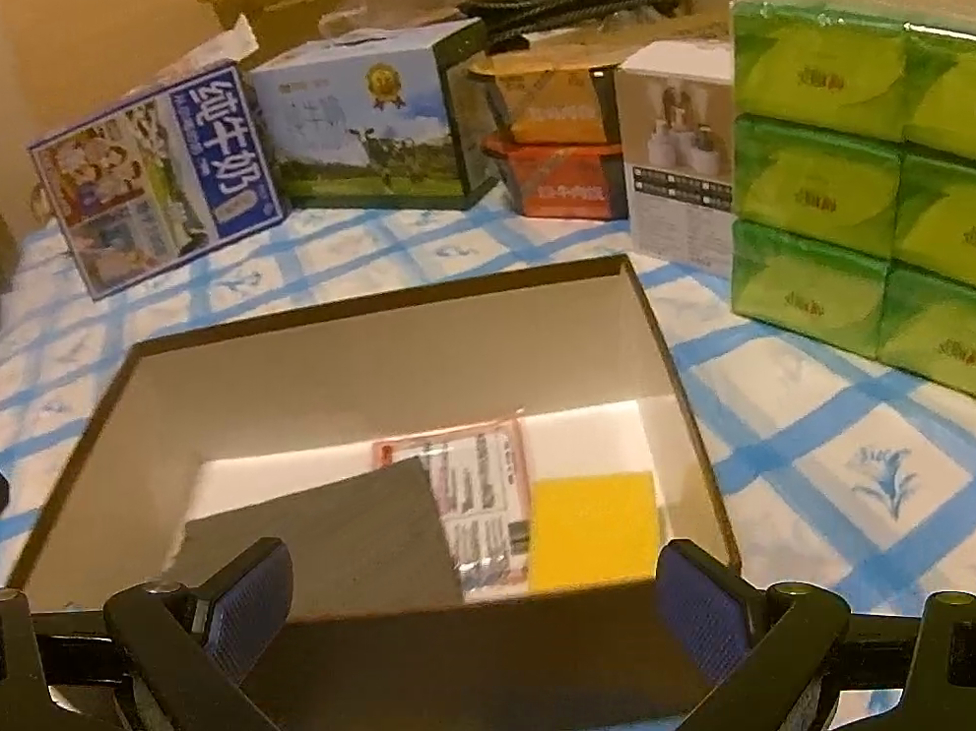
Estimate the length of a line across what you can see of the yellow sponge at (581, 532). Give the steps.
Actual size ≈ 6.7 cm
Edge pixels: (531, 536), (657, 526)
Size in pixels = √((657 - 531)² + (536 - 526)²) = 126 px
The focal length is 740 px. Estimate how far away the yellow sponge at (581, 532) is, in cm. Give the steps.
Distance from the camera = focal length × actual size / size in pixels = 740 × 6.7 / 126 = 39.3 cm
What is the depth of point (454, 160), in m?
0.80
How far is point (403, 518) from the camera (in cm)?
44.2
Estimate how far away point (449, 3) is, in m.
1.18
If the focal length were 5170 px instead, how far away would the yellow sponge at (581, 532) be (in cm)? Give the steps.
Distance from the camera = focal length × actual size / size in pixels = 5170 × 6.7 / 126 = 274.9 cm
